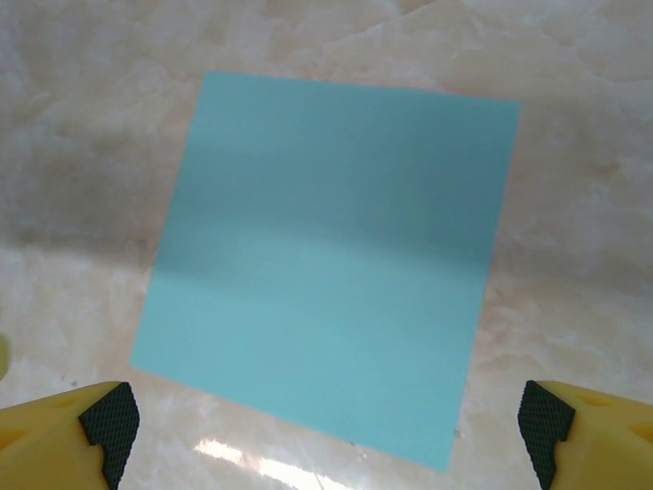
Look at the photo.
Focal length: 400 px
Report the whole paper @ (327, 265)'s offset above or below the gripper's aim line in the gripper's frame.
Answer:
3.6 centimetres down.
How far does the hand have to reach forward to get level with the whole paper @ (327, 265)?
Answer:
13.4 centimetres forward.
